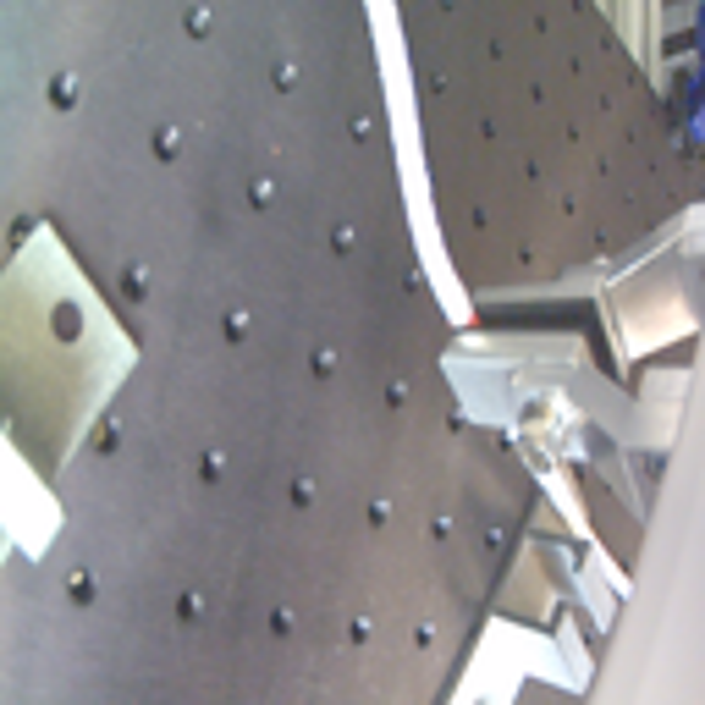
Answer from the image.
[request] How far back from the lens is the spot at <305, 96>?
[reply] roughly 0.142 m
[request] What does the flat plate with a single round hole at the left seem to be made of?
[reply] Metal, by its dull sheen
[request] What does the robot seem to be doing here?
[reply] It seems to be holding or handling a long white cable-like strip with its gripper, though the exact goal isn't clear.
[request] how far away is the spot at <311, 223> from the camera in this shot
[reply] roughly 0.142 m
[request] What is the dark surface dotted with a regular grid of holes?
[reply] It looks like an optical breadboard or a similar perforated mounting table.
[request] Which is further off, the bracket seen at <63, 338> or the spot at <564, 134>?
[reply] the spot at <564, 134>
